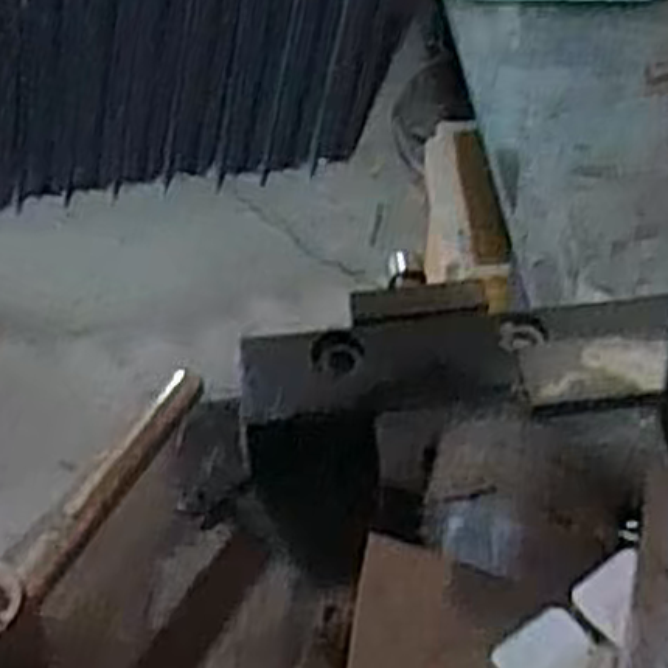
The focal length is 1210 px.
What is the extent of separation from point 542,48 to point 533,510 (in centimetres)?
60.3

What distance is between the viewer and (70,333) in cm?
174.0

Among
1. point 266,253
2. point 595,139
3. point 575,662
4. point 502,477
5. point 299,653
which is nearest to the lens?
point 575,662

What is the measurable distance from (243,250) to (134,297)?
0.595 feet

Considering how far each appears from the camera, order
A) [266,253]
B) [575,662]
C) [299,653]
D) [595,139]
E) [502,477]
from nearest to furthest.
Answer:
1. [575,662]
2. [502,477]
3. [299,653]
4. [595,139]
5. [266,253]

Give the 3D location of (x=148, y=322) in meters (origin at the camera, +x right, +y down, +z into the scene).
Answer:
(-0.264, -0.017, 1.734)

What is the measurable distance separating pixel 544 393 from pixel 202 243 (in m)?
1.381

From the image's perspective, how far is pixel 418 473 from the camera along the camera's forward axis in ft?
1.538

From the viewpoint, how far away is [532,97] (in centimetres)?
88.2

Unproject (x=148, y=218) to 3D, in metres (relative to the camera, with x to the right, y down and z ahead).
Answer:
(-0.279, -0.174, 1.820)

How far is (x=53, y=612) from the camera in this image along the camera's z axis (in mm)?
490

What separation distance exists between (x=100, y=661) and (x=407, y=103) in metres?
1.596

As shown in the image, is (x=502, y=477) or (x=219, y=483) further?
(x=219, y=483)

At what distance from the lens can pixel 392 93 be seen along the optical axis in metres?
1.991

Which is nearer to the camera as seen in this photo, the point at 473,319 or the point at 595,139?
the point at 473,319

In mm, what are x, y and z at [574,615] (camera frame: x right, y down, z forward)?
(49, 57, 246)

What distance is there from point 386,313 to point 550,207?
13.75 inches

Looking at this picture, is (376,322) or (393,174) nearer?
(376,322)

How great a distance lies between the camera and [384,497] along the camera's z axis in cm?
47.5

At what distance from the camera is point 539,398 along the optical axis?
476mm

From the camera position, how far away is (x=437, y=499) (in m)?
0.433

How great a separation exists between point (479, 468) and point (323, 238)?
1.392m

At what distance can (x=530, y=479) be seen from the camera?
42.1 cm
